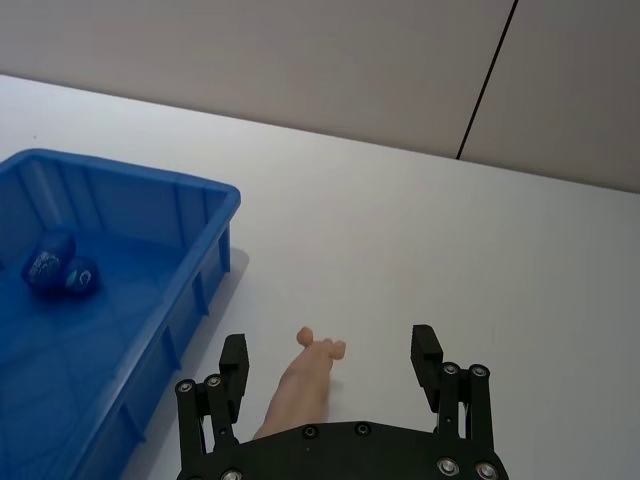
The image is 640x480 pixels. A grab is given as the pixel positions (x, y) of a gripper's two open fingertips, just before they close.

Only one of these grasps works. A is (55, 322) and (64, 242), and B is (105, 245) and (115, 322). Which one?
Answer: A

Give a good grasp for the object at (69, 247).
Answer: [[11, 299], [112, 264]]

